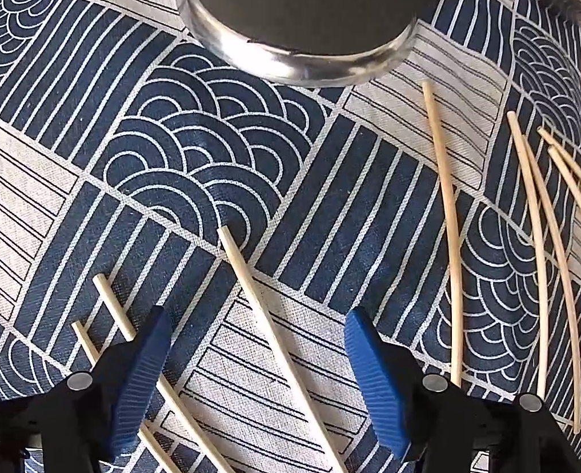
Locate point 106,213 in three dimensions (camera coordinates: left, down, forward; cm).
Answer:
(6.9, -0.9, 11.9)

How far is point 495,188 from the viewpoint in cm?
14.4

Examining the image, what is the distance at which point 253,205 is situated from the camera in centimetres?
12.7

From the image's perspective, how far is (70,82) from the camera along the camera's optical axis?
0.393ft

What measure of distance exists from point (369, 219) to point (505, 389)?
0.368 ft

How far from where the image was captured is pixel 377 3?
96 millimetres

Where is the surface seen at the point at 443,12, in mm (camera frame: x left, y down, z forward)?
(-87, -120, 150)

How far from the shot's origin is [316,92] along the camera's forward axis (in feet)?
0.444

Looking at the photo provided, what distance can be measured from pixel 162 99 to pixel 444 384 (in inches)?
5.38

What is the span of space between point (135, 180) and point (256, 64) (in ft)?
0.217

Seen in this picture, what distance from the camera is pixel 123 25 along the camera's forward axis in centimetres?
12.5

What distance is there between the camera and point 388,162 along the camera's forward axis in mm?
137

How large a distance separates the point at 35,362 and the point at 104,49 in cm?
13.8

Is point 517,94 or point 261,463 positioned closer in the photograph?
point 261,463

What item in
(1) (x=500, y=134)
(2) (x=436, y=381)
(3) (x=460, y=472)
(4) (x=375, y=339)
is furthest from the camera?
(1) (x=500, y=134)

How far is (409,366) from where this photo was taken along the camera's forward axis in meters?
0.087

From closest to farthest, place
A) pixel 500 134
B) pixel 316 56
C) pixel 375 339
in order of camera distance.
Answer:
pixel 375 339 < pixel 316 56 < pixel 500 134

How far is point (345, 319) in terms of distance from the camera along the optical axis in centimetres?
12.3

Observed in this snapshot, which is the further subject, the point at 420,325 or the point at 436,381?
the point at 420,325

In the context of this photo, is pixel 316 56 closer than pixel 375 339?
No

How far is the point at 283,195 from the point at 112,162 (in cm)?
6.8

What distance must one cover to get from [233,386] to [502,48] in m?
0.219

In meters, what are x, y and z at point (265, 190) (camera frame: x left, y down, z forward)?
(0.009, -0.017, 0.128)
